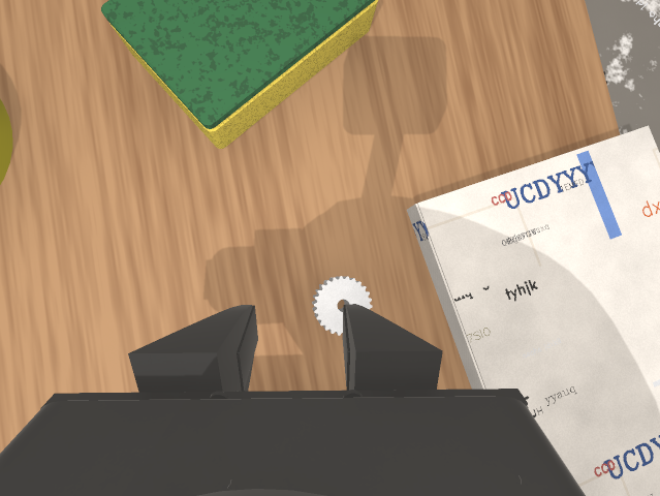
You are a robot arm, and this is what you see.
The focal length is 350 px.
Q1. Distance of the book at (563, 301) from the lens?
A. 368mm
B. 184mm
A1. B

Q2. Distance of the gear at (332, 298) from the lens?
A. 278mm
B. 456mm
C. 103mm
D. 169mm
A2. D

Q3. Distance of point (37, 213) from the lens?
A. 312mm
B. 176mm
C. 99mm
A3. B

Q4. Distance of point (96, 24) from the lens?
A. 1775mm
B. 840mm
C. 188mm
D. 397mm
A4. C

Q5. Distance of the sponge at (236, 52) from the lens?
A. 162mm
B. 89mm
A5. A

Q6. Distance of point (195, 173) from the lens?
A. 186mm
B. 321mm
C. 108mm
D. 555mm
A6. A

